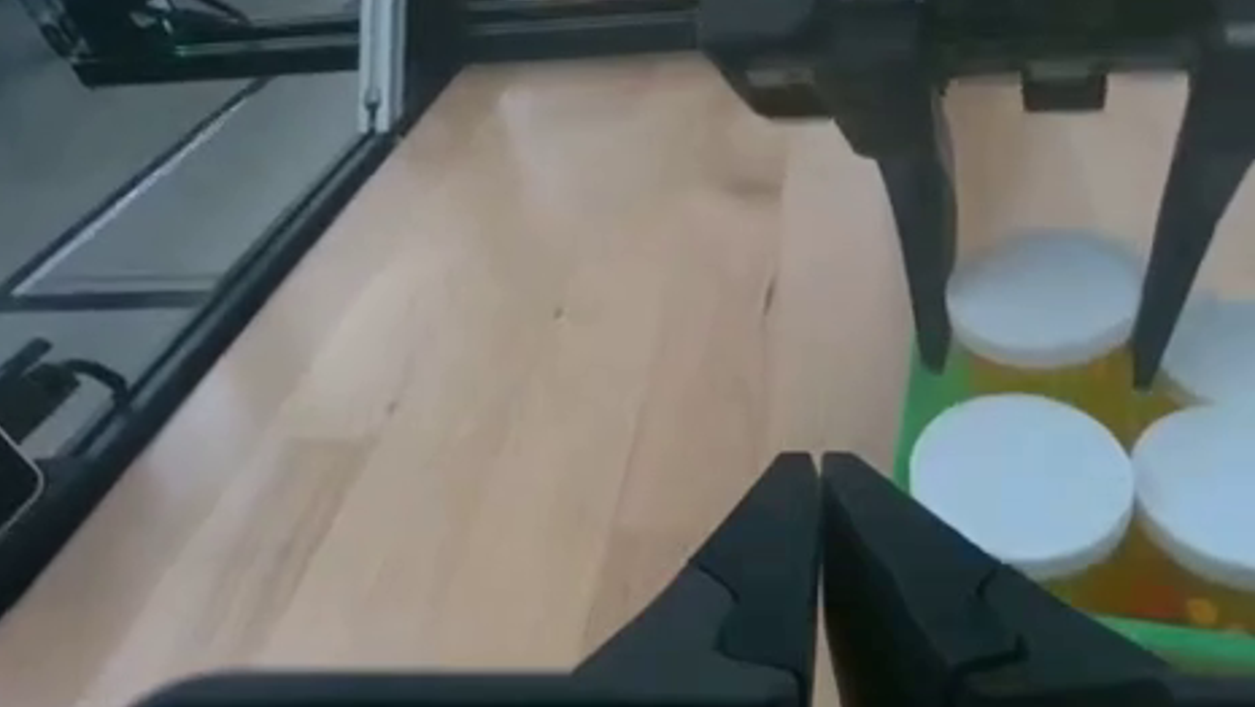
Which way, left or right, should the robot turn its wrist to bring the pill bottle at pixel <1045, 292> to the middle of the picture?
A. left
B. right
B. right
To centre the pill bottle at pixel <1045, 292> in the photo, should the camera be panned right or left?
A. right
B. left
A. right
